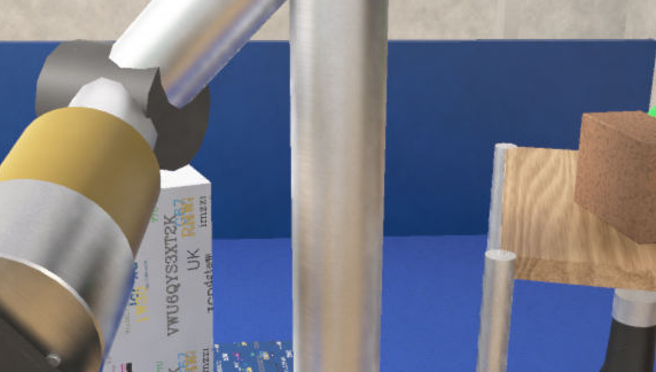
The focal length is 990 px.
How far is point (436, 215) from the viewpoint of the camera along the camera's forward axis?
4.818 feet

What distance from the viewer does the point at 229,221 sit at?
1434 mm

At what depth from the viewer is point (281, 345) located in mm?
1038

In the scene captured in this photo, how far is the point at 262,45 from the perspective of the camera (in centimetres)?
136.4

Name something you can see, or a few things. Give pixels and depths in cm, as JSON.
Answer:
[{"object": "box", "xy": [645, 176], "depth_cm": 53.5}]

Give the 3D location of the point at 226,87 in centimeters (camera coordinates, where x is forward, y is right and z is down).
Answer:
(137.5, -14.2, -13.7)

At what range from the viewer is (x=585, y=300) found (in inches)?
49.75

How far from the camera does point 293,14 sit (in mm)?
459

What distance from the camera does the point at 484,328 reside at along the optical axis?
0.532 metres

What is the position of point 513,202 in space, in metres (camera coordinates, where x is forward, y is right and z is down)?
(0.611, 0.113, 0.010)

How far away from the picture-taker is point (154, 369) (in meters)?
0.718
